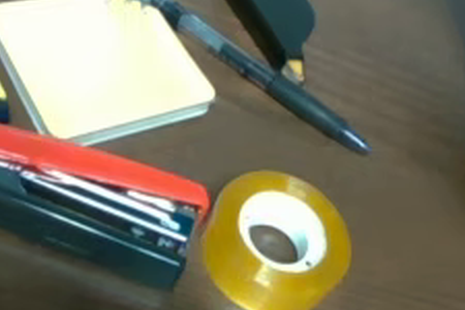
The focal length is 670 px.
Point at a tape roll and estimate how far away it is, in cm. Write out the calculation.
Location: (271, 209)
Edge pixels: (221, 191), (325, 295)
Span in the image = sqrt((325 - 221)^2 + (295 - 191)^2) = 147 px
Physical span: about 5.4 cm
Distance from the camera = focal length * physical span / span in the image = 670 * 5.4 / 147 = 24.6 cm
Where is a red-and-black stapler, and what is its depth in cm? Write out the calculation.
Location: (98, 205)
Edge pixels: (46, 244), (79, 146)
Span in the image = sqrt((79 - 46)^2 + (244 - 146)^2) = 103 px
Physical span: about 3.8 cm
Distance from the camera = focal length * physical span / span in the image = 670 * 3.8 / 103 = 24.7 cm
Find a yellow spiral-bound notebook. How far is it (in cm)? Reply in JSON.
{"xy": [106, 75], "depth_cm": 29.4}
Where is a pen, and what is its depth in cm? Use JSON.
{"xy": [286, 91], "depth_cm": 32.4}
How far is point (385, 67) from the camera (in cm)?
37.3
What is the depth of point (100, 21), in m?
0.312
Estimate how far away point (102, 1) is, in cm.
32.1
